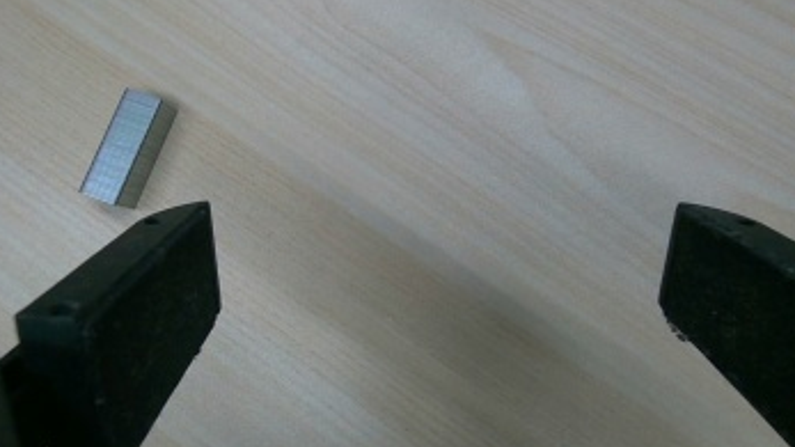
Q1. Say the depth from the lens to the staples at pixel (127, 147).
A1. roughly 14.5 centimeters

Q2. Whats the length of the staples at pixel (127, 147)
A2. roughly 3.5 centimeters

